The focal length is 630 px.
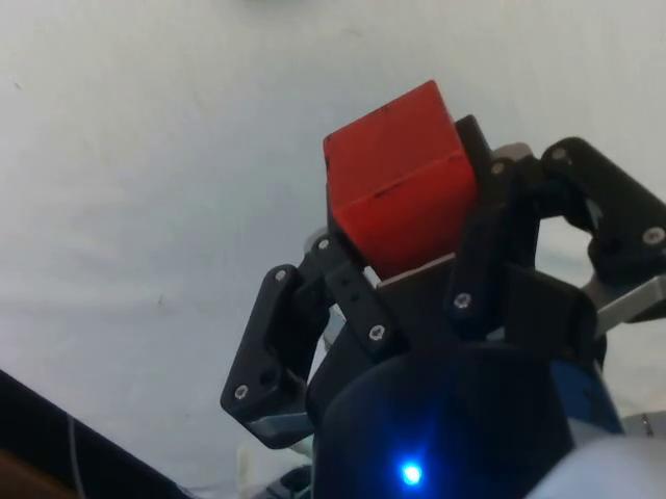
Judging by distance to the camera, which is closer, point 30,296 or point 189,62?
point 189,62

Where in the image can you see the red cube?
[396,173]

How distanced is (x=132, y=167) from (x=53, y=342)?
265 millimetres

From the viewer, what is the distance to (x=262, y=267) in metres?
0.627

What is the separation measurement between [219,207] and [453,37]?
9.75 inches

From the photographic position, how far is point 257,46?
18.61 inches

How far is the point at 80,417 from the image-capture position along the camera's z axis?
0.797m

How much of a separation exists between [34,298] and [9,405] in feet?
0.873

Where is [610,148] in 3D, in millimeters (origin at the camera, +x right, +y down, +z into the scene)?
(235, -96, 544)

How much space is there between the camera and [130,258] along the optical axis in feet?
2.016

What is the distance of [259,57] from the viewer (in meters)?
0.479

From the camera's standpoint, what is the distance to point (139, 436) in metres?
0.831

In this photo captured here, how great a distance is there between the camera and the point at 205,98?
1.641 feet

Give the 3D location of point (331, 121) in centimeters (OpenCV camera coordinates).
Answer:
(-0.3, -11.4, 51.7)

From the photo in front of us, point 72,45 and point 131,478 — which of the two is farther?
point 131,478

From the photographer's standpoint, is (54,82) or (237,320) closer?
(54,82)

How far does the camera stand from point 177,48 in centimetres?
47.2

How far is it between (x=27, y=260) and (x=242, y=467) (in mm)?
417
